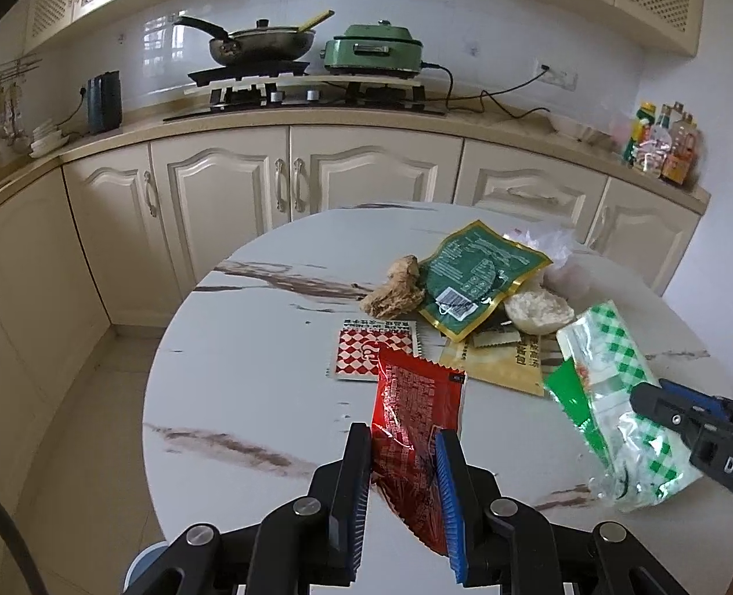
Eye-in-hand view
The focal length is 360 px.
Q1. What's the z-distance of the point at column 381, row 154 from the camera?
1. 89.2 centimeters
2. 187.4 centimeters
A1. 1.

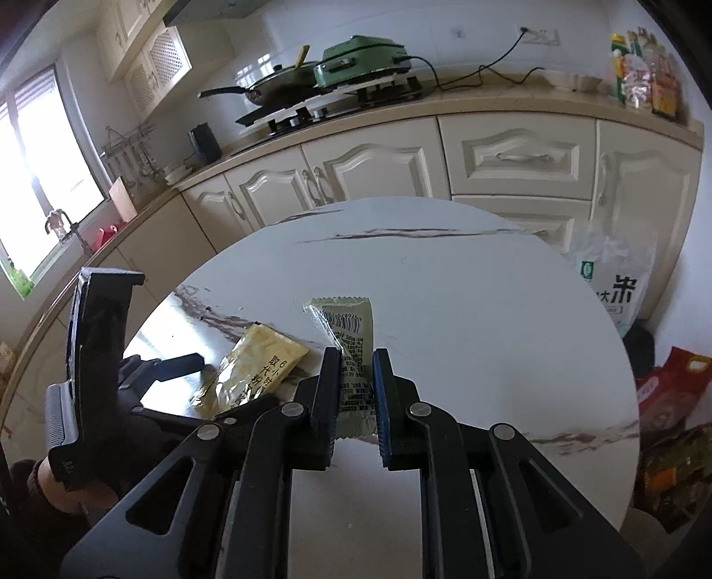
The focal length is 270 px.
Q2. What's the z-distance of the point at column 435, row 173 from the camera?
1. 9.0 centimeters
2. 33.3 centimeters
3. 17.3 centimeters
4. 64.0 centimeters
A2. 4.

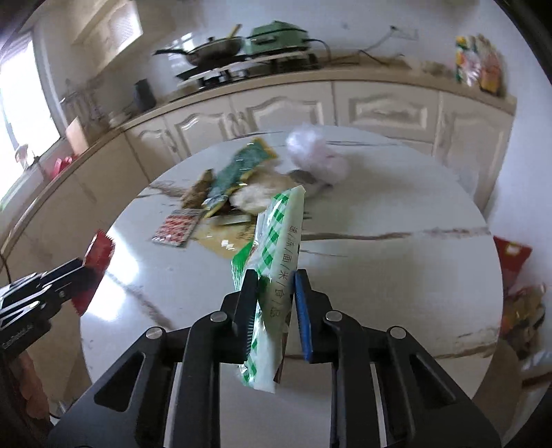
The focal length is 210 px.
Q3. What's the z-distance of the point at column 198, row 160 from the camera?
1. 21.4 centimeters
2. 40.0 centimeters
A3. 2.

